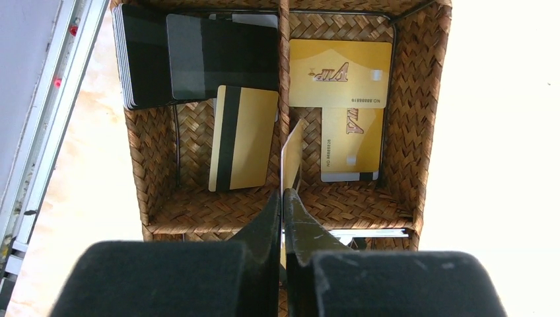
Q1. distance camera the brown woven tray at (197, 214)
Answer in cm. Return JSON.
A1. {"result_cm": 20.7}

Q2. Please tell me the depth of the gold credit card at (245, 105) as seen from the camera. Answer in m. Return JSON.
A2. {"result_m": 0.226}

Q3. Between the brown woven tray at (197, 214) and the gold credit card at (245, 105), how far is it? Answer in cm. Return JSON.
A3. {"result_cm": 9.1}

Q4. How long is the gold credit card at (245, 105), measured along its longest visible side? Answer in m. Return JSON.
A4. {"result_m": 0.085}

